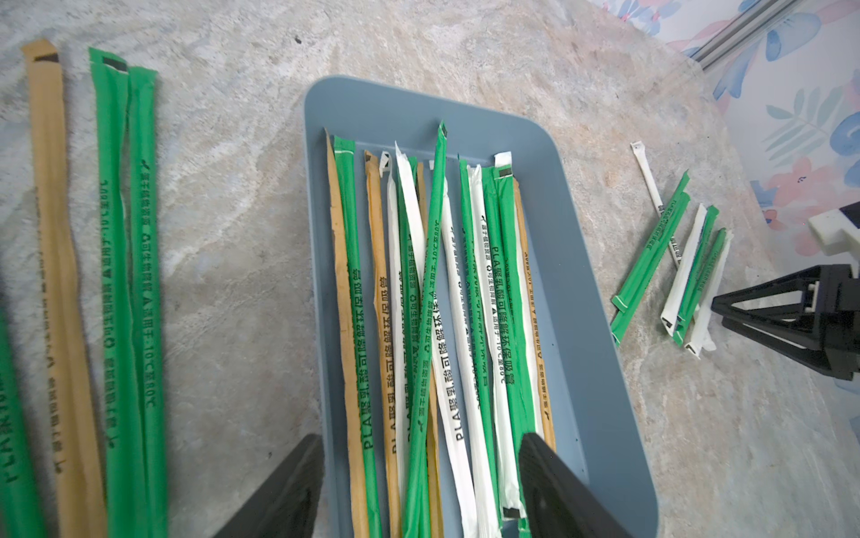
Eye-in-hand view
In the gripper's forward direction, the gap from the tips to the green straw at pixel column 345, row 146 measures 148mm.
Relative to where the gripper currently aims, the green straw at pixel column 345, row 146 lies 52mm left and 68mm up.
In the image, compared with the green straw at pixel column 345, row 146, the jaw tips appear lower.
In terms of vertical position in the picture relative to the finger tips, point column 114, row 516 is further down.
